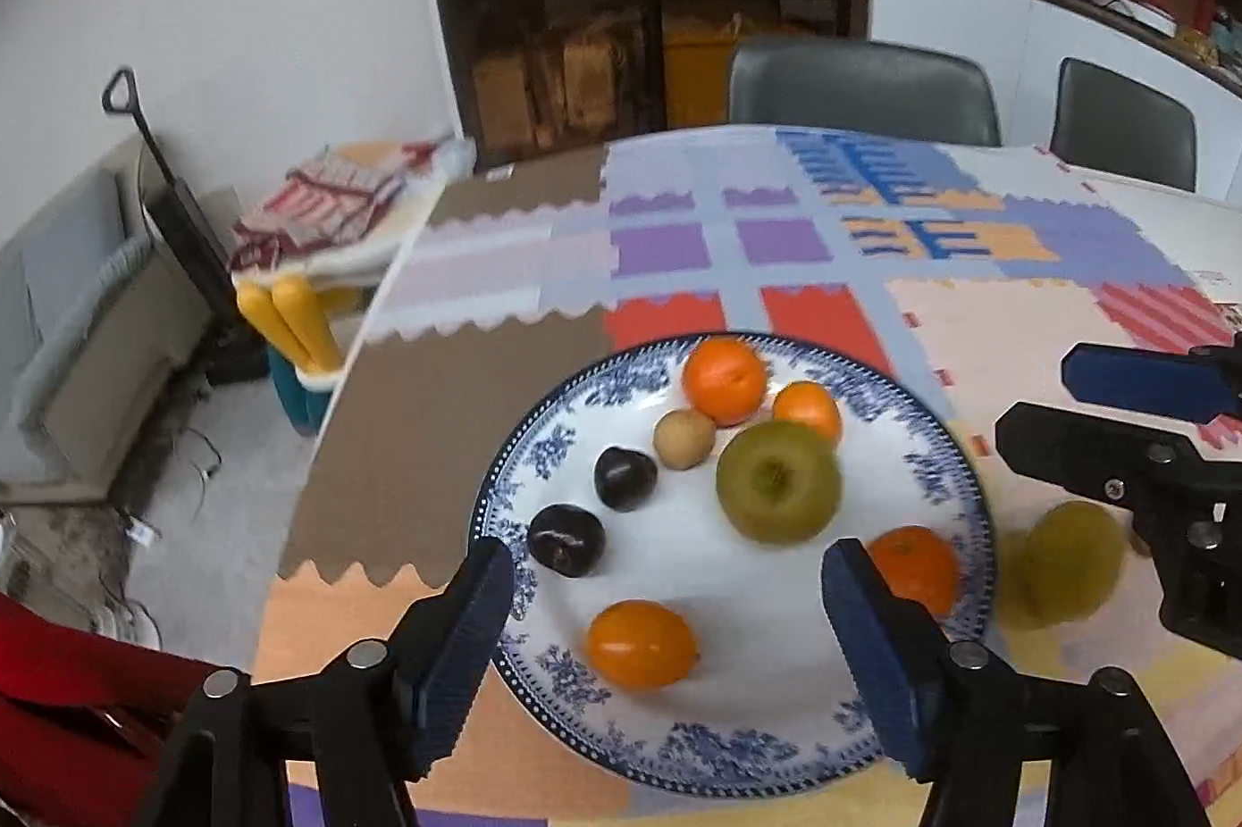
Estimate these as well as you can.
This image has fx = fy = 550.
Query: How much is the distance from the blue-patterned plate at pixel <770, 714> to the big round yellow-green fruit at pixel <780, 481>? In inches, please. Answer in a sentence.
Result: The distance is about 3.3 inches.
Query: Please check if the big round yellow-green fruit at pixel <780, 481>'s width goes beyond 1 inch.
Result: yes
